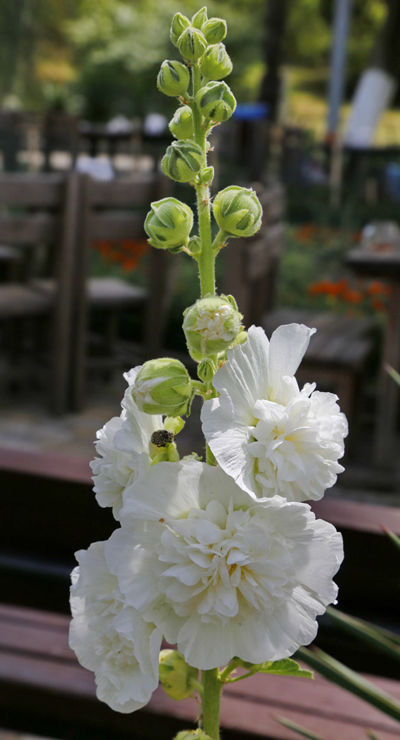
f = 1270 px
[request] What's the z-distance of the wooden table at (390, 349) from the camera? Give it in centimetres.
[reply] 410.3 centimetres.
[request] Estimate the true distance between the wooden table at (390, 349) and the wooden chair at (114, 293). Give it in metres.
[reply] 1.223 metres
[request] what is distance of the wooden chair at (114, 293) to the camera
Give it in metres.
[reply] That's 4.854 metres.
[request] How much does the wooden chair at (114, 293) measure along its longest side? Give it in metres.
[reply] Best guess, 0.870 metres.
